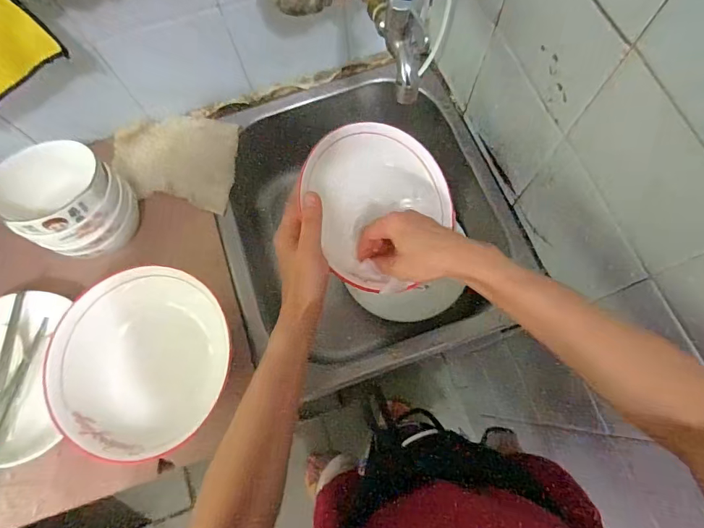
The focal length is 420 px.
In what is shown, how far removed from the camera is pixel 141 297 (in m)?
0.43

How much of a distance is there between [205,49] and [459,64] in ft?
1.06

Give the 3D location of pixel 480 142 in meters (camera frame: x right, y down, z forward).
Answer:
(0.169, -0.160, 0.549)

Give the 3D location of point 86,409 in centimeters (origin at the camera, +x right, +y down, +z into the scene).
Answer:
(-25.3, 13.8, 39.7)

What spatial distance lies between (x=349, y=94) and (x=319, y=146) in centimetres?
25.2

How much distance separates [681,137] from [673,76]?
4.1cm

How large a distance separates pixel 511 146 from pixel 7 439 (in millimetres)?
652

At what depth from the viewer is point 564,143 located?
401 mm

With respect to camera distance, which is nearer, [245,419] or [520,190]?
[245,419]

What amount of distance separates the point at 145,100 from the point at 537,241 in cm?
54.0

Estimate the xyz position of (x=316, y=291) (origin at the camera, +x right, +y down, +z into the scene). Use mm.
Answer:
(-33, 26, 387)

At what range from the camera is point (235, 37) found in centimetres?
51.6

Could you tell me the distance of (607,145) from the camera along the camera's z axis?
35.2 cm

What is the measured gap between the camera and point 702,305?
31.2 cm

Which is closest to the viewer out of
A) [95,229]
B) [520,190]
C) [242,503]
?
[242,503]

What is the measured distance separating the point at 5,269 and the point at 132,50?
32.7 cm

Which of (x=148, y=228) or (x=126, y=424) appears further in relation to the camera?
(x=148, y=228)

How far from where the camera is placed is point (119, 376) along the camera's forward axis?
41.5 centimetres

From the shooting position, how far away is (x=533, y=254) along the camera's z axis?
1.697 ft

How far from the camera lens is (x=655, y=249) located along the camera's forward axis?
33.7 cm

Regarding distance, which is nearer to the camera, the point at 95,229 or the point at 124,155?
the point at 95,229

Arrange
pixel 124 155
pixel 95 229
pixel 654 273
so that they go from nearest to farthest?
1. pixel 654 273
2. pixel 95 229
3. pixel 124 155

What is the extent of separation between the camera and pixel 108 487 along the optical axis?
1.600 ft
